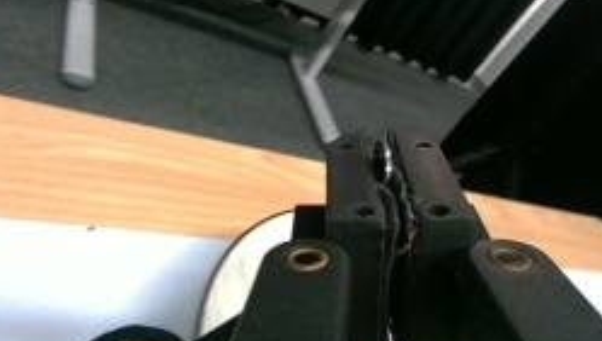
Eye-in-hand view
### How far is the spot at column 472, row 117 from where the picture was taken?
1561 mm.

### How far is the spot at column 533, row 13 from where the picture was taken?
2626 mm.

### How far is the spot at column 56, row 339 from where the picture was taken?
179 mm.

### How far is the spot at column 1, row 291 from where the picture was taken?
182 mm.

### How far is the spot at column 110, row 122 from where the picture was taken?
300 mm.

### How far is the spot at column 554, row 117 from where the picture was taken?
1391 mm.

